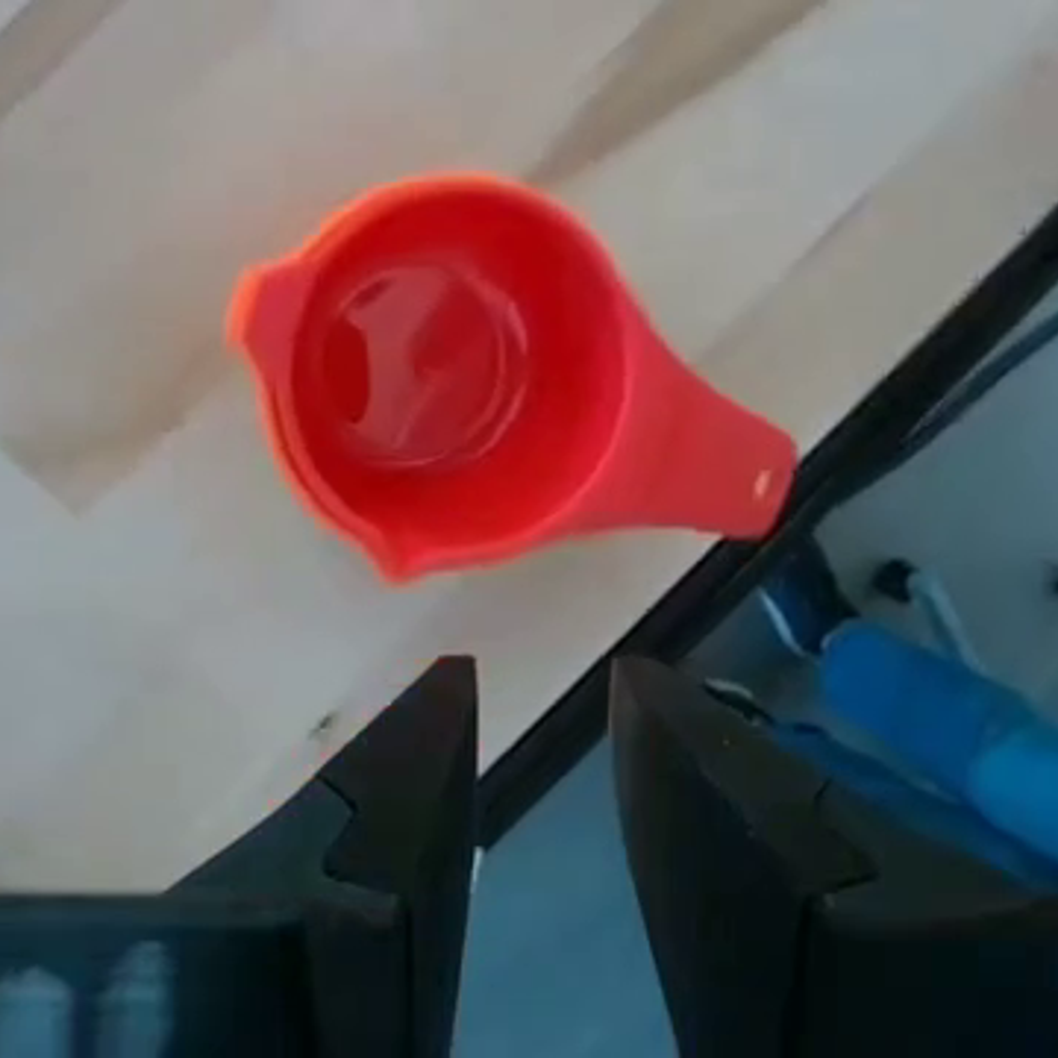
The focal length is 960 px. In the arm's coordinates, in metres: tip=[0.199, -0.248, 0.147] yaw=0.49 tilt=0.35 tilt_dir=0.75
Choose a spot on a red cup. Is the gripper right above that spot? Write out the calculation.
Red cup: at (498, 424)
Spot straight below the gripper: (355, 508)
Gap right in the picture ~ 0.046 m
Gap up in the picture ~ 0.012 m
Picture right, in the arm's axes = (cos(yaw), sin(yaw)) = (cos(0.49), sin(0.49)) = (0.882, 0.471)
Picture up, in the arm's axes = (-sin(yaw), cos(yaw)) = (-0.471, 0.882)
Move = gap right * picture right + gap up * picture up = 0.046 * (0.882, 0.471) + 0.012 * (-0.471, 0.882) = (0.035, 0.032) m
Target = tip + move = (0.199, -0.248) + (0.035, 0.032) = (0.234, -0.216) m
Distance to move = sqrt(0.035**2 + 0.032**2) = 0.047 m
Lined up (within 0.02 m)? 0.047 >= 0.02, so no
